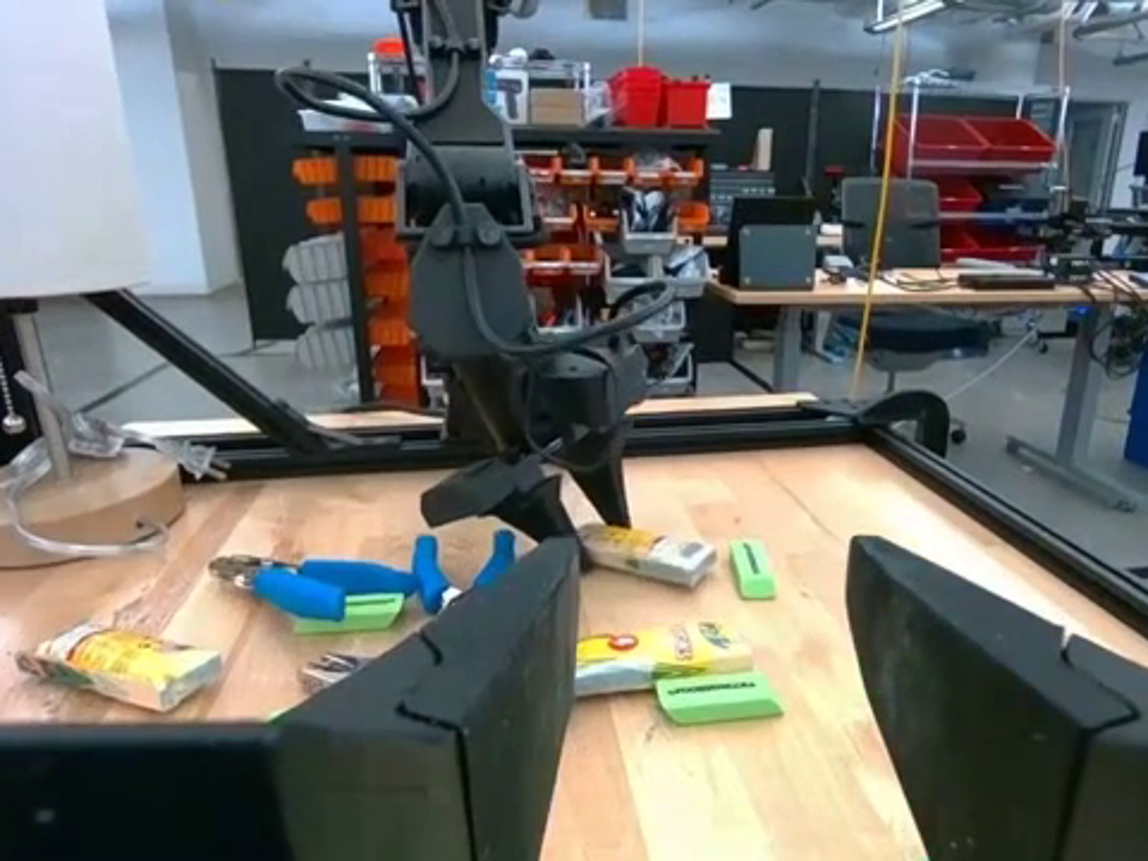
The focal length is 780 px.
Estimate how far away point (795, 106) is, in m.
5.09
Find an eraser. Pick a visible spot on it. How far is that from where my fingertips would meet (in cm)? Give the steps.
Where the fingertips would meet: pixel (712, 570), depth ~ 10.9 cm
Eraser: pixel (706, 697), depth ~ 35.8 cm
Forward = object depth - fingertip depth = 35.8 - 10.9 = 24.9 cm
Right of the fingertips ~ 2.2 cm
Down from the fingertips ~ 10.1 cm
Total distance = sqrt(forward**2 + right**2 + down**2) = sqrt(24.9**2 + 2.2**2 + 10.1**2) = 27.0 cm
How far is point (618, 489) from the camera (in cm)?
52.0
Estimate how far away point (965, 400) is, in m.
3.92
